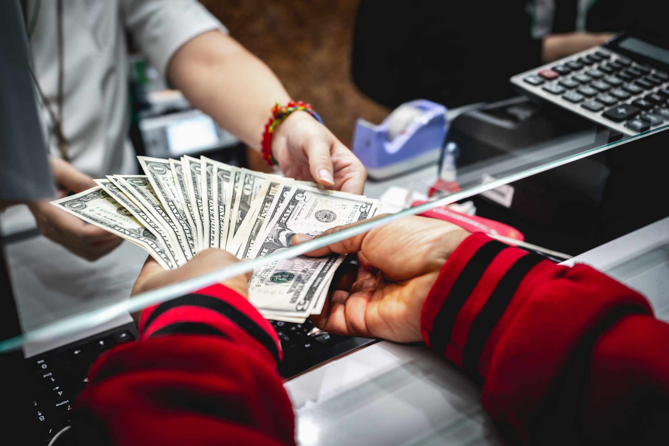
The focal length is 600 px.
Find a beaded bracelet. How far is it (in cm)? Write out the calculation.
Location: (277, 120)
Edges: (262, 156), (301, 101)
Apparent size = √((301 − 262)² + (156 − 101)²) = 67 px
Real size ≈ 6.5 cm
Distance = focal length × real size / apparent size = 600 × 6.5 / 67 = 58.2 cm
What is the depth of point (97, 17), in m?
0.676
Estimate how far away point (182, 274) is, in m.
0.316
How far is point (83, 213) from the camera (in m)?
0.362
